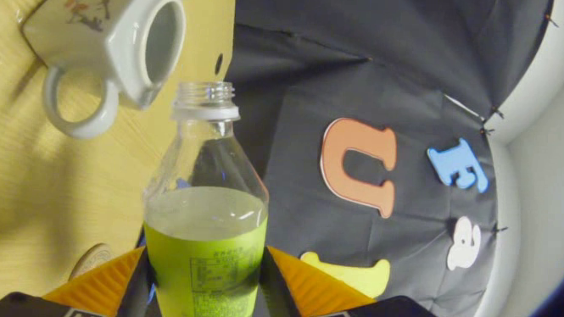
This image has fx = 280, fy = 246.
depth offset the spot at [319, 0] relative to the spot at [23, 28] ... 28 inches
the spot at [293, 29] behind the spot at [20, 252] (depth) ... 32 inches
larger camera distance the spot at [116, 287] or the spot at [84, 251] ... The spot at [84, 251]
camera-to-spot at [335, 17] distance ... 34 inches
the spot at [335, 17] ↔ the spot at [293, 29] distance ... 7 inches
dist the spot at [116, 287] to the spot at [319, 0] ... 39 inches
d(the spot at [23, 28], the spot at [20, 252]) ... 8 inches
